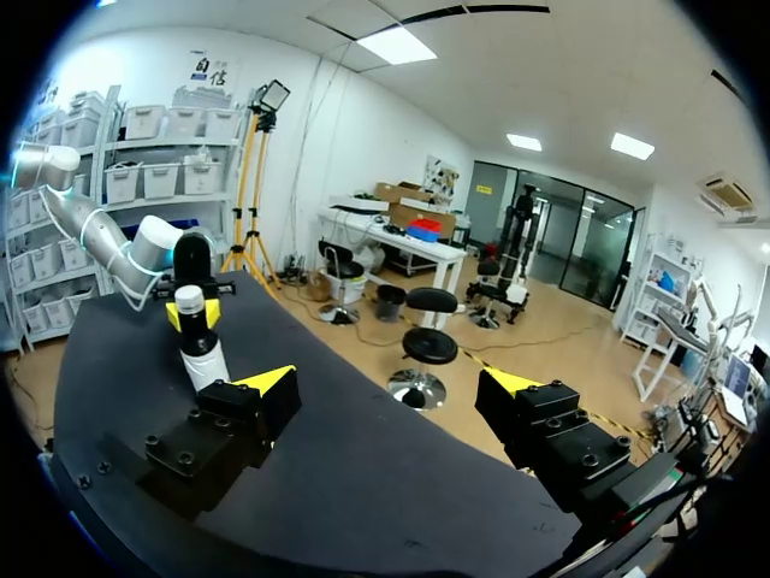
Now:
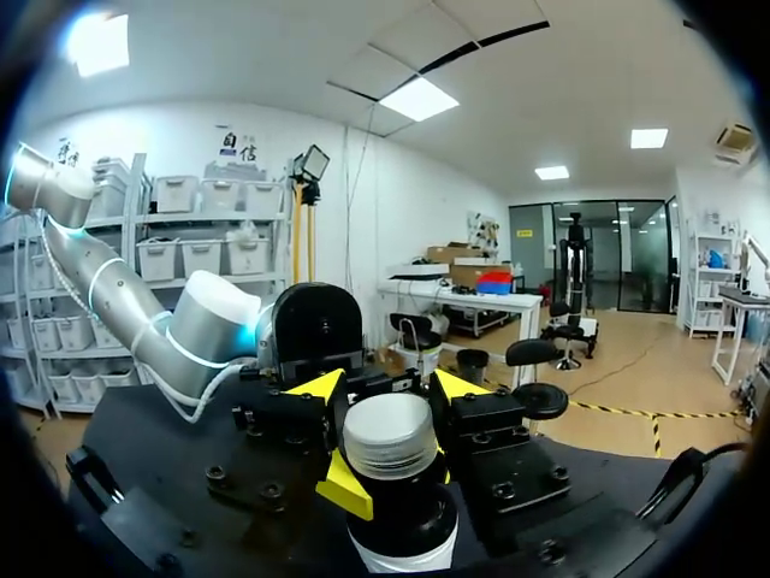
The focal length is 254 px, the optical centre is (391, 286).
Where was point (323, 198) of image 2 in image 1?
[278, 126]
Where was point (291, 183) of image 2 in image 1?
[249, 113]
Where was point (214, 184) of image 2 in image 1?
[179, 112]
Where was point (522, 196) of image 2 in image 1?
[490, 155]
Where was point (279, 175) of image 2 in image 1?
[243, 101]
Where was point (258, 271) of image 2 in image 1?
[207, 192]
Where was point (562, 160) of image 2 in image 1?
[537, 135]
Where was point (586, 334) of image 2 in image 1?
[510, 299]
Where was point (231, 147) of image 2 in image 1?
[203, 72]
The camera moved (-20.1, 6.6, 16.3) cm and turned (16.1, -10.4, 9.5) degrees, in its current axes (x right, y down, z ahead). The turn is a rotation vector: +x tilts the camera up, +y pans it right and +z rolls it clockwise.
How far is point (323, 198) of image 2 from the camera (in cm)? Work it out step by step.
Match in image 1: (278, 126)
Lens distortion: too large to triangulate
Estimated depth ≈ 230.8 cm
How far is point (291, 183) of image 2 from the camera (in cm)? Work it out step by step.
Match in image 1: (249, 113)
Lens distortion: too large to triangulate
Estimated depth ≈ 159.6 cm
